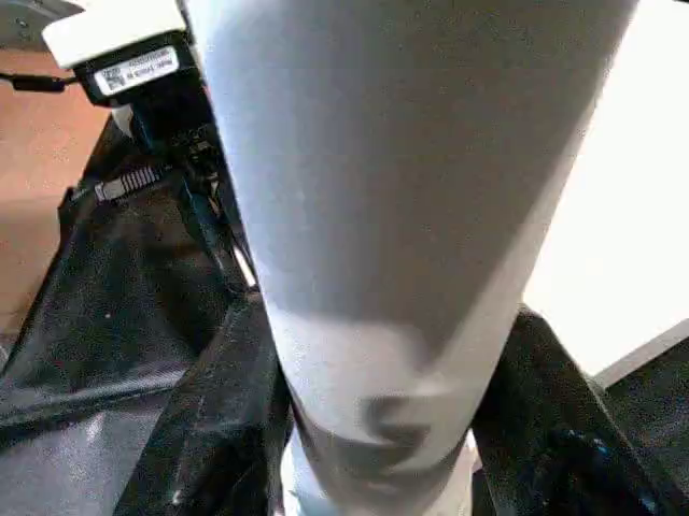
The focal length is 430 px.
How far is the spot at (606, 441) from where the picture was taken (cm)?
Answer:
5.9 cm
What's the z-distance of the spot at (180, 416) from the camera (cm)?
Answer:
6.5 cm
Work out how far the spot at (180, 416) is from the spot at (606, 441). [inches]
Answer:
2.5 in
